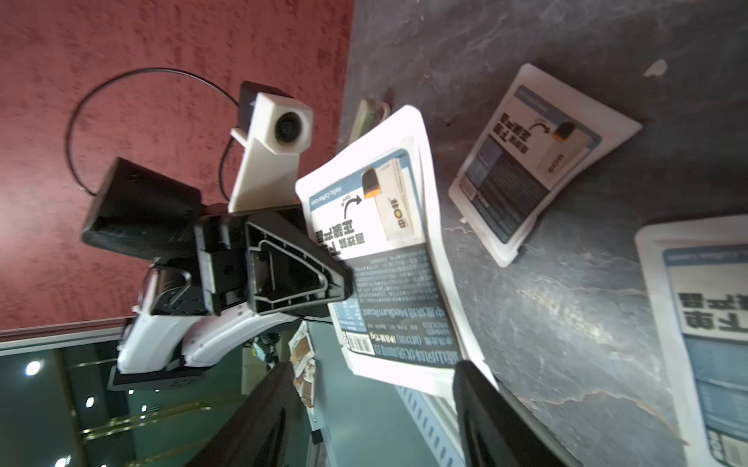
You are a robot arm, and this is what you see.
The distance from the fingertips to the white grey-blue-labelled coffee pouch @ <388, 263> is 5 cm.
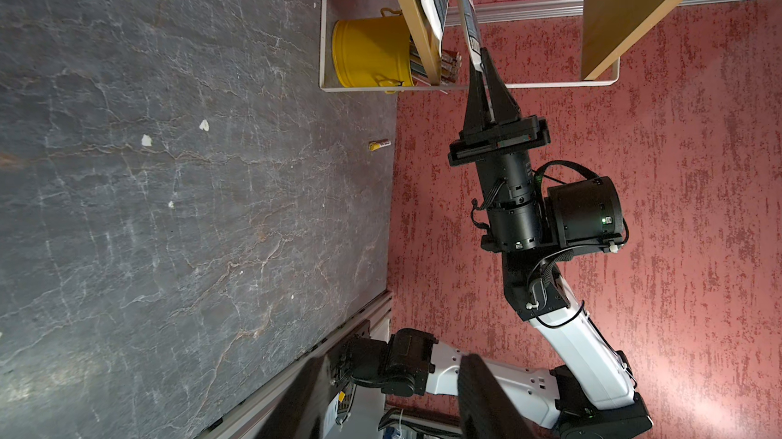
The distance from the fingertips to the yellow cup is 42 cm.
